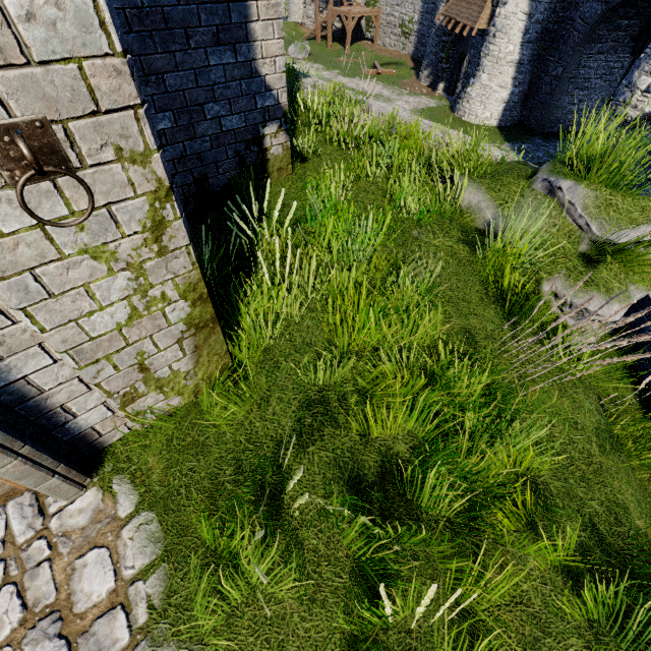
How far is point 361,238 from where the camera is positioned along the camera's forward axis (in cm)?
448

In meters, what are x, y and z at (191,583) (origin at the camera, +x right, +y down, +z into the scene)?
(-0.90, 1.73, 2.18)

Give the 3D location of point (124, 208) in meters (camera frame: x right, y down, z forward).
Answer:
(-1.04, -0.61, 1.68)

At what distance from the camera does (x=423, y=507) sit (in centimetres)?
254

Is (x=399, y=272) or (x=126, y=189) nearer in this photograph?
(x=126, y=189)

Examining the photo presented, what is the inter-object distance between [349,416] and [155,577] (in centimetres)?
180

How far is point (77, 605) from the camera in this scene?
210 cm

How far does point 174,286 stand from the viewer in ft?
7.06

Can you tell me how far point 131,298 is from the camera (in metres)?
2.01

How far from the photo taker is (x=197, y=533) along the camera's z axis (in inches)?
93.0

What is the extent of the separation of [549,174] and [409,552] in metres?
5.02

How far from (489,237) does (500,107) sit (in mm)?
22818

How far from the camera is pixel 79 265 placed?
1.71 m

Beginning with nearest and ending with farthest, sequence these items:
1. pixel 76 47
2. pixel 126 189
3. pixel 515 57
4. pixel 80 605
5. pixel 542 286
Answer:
pixel 76 47 < pixel 126 189 < pixel 80 605 < pixel 542 286 < pixel 515 57

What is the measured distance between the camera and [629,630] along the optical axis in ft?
6.98

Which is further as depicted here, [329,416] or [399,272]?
[399,272]

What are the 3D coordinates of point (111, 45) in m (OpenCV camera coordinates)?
(-0.85, -1.11, 1.29)

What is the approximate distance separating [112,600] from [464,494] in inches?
104

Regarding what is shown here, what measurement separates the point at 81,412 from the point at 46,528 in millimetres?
885

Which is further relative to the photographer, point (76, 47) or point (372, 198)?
point (372, 198)

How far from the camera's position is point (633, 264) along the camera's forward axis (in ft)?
13.9

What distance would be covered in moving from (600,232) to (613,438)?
2561mm

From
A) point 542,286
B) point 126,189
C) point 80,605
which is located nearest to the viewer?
point 126,189
